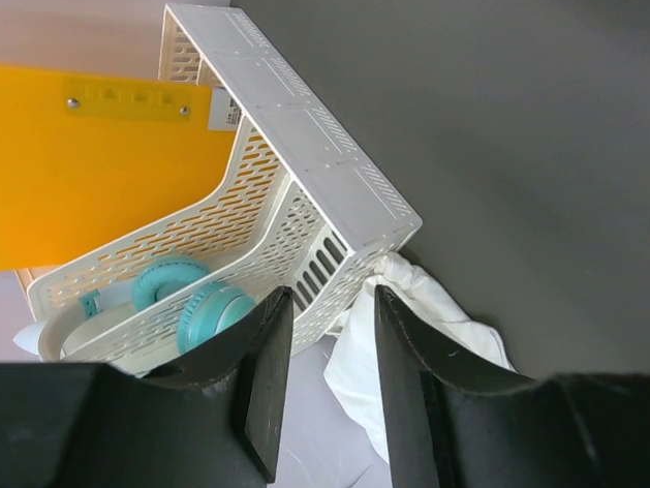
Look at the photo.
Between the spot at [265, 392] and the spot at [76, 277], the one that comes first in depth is the spot at [265, 392].
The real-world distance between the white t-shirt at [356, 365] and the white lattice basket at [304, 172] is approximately 9 in.
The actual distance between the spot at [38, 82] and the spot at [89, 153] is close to 3 in.
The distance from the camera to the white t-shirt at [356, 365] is 17 in.
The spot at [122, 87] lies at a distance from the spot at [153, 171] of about 4 in.
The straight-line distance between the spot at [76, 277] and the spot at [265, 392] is 15 in.
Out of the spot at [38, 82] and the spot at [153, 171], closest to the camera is the spot at [38, 82].
